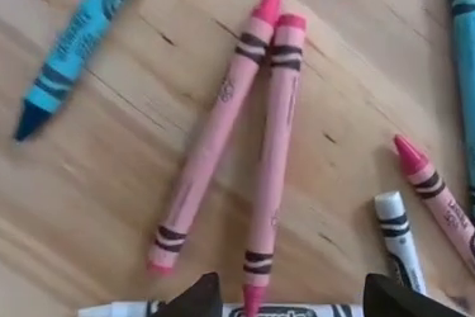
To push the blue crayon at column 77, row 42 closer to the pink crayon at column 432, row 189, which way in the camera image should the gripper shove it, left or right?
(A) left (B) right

B

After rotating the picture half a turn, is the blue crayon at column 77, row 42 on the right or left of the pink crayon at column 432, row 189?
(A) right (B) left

A

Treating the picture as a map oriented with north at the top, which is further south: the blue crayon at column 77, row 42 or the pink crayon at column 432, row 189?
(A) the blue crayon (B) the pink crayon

B

